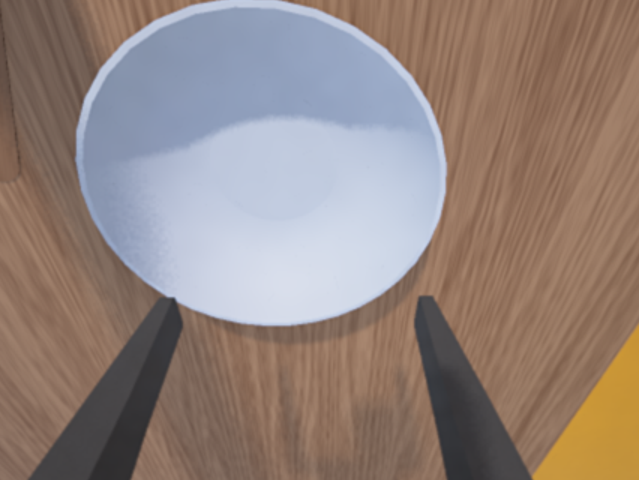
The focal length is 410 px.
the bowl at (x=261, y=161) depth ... 26 cm
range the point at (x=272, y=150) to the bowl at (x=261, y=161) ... 1 cm
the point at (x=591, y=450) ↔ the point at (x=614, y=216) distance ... 205 cm
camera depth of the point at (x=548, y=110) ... 24 cm
